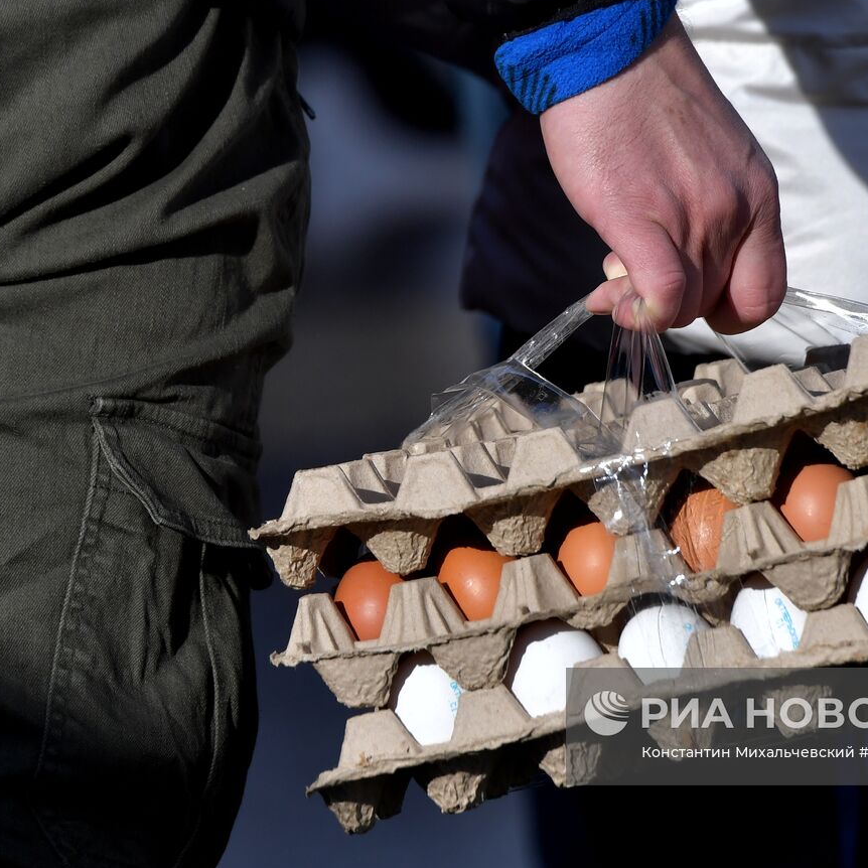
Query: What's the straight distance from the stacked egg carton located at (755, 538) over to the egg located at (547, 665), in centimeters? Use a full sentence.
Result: The 3D distance between the stacked egg carton located at (755, 538) and the egg located at (547, 665) comes to 10.4 centimeters.
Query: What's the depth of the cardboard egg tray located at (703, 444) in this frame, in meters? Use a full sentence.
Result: The depth of the cardboard egg tray located at (703, 444) is 0.838 meters.
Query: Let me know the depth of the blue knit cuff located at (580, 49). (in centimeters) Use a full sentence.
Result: Along the camera's viewing axis, the blue knit cuff located at (580, 49) is 87.0 centimeters out.
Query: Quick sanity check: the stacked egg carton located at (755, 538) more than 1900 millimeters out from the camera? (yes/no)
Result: No
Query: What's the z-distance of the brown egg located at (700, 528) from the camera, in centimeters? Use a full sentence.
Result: In this image, the depth of the brown egg located at (700, 528) is roughly 87.3 centimeters.
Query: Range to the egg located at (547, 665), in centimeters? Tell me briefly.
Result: The depth of the egg located at (547, 665) is 86.5 centimeters.
